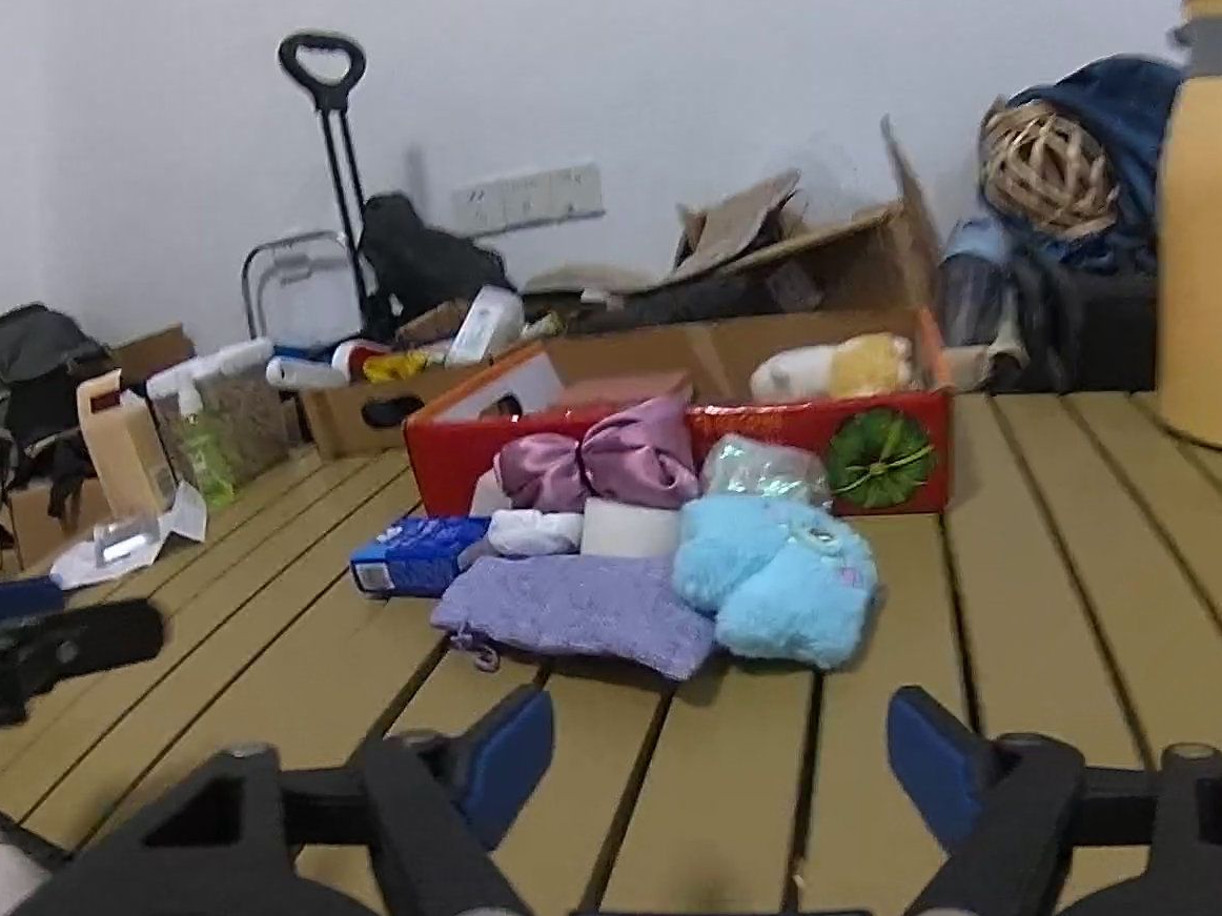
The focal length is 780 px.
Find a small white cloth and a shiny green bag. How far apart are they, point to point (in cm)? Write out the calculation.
Small white cloth: at (531, 533), depth ≈ 36.8 cm
Shiny green bag: at (761, 473), depth ≈ 35.6 cm
Offset across the image ≈ 11.3 cm
Depth offset = 36.8 - 35.6 = 1.2 cm
Distance = √(offset across the image² + depth offset²) = √(11.3² + 1.2²) = 11.4 cm
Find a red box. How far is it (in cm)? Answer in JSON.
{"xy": [887, 455], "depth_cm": 39.6}
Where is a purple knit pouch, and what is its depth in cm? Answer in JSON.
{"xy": [571, 615], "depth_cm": 31.2}
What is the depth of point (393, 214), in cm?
96.5
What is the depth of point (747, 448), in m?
0.372
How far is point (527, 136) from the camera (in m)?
1.085
